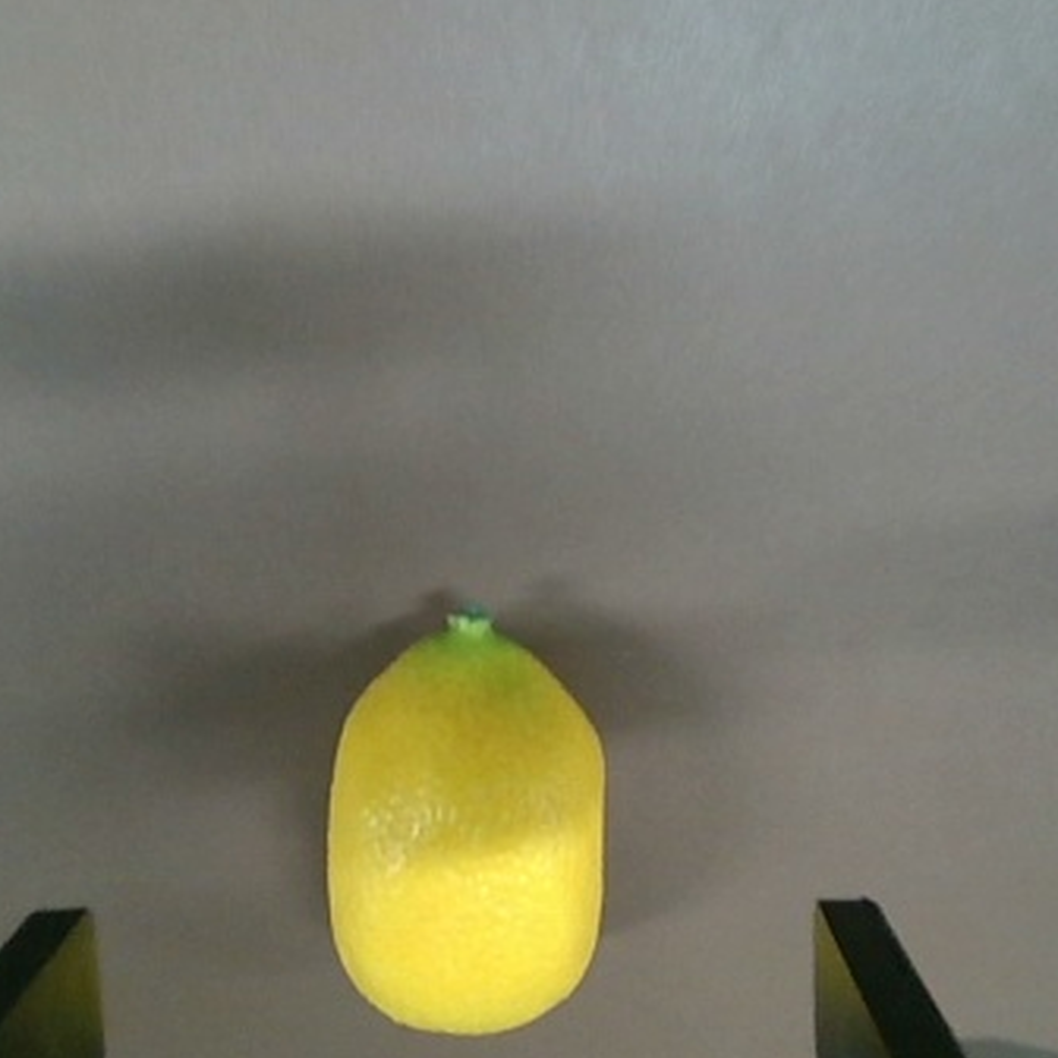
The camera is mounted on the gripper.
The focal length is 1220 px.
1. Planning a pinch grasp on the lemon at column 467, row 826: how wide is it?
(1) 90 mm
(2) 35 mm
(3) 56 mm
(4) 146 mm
(3) 56 mm
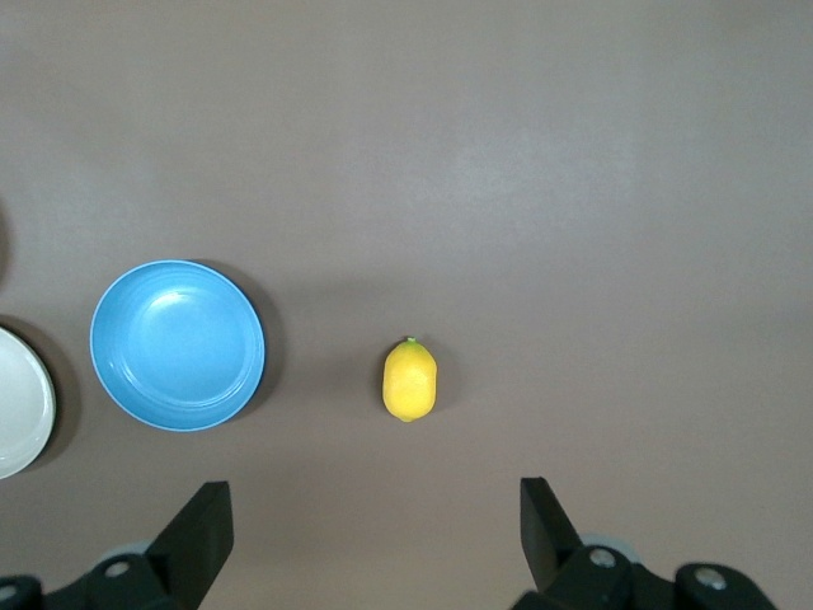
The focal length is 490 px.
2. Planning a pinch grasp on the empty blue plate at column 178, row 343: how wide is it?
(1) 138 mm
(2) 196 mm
(2) 196 mm
